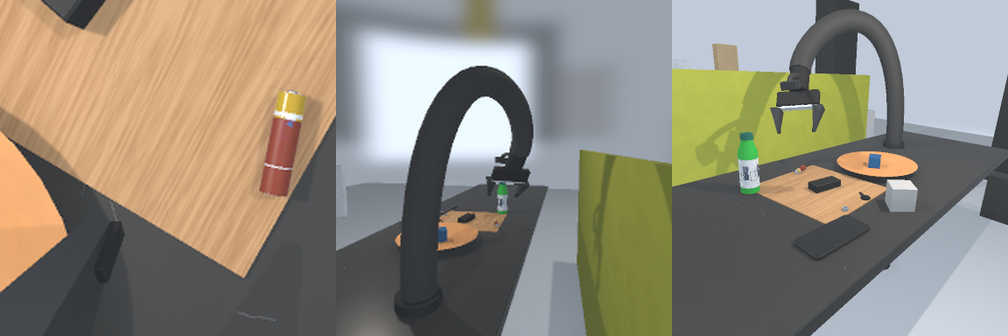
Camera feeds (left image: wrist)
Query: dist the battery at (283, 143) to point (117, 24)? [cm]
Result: I'd say 11.0 centimetres.
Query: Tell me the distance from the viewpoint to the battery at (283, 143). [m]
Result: 0.217 metres.
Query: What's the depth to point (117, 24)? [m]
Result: Approximately 0.256 metres.
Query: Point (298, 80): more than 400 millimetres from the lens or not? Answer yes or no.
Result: no
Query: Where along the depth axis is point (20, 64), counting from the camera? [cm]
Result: Maybe 27.6 centimetres.
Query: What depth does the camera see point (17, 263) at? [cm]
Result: 27.7 centimetres from the camera.
